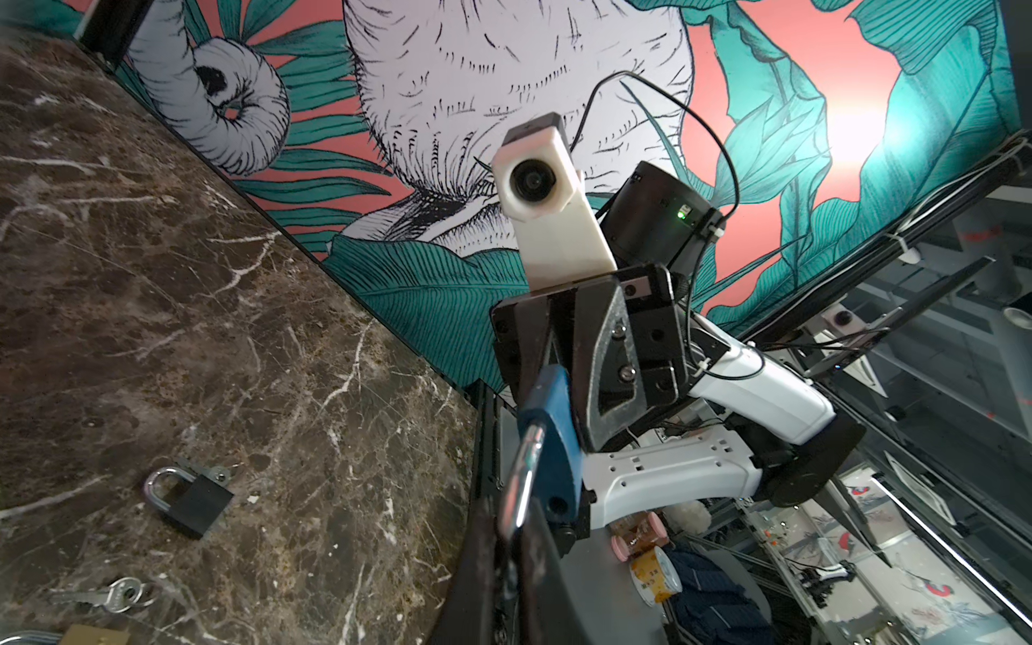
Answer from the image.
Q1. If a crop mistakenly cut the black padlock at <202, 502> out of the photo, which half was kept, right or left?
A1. right

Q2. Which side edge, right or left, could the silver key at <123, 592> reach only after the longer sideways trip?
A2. right

